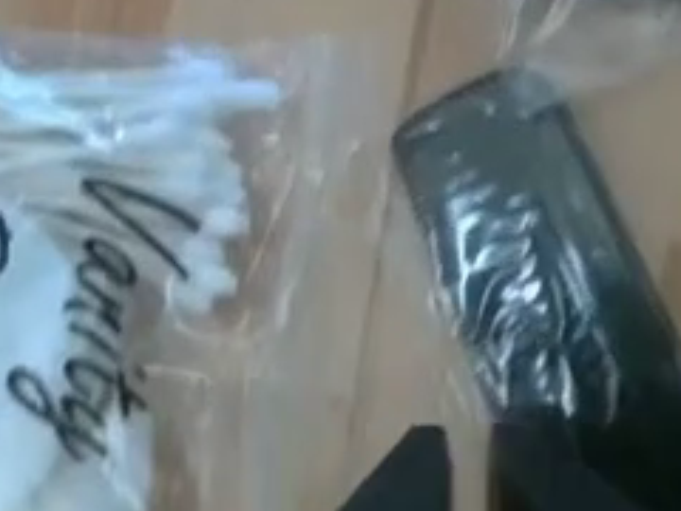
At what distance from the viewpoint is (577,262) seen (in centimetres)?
13.5

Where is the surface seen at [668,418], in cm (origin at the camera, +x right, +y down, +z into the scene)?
(4.7, 2.3, 12.8)

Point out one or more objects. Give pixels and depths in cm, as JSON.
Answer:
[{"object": "wrapped black comb", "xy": [546, 313], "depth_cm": 13.5}]

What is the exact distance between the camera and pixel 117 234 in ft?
0.504

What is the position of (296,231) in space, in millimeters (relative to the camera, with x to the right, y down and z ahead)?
(-7, -4, 150)

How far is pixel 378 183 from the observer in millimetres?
147

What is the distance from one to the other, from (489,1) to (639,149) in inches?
1.32

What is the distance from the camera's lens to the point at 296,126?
0.153m

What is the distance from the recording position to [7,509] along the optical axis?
0.135m

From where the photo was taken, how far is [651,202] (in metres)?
0.134

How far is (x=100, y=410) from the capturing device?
140 mm

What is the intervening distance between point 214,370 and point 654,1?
0.090 m

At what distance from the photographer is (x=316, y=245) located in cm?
14.9

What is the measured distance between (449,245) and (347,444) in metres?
0.035

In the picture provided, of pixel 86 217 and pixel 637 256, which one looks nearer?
pixel 637 256

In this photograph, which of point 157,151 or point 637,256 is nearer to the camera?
point 637,256

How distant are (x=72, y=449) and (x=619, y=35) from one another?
0.338ft
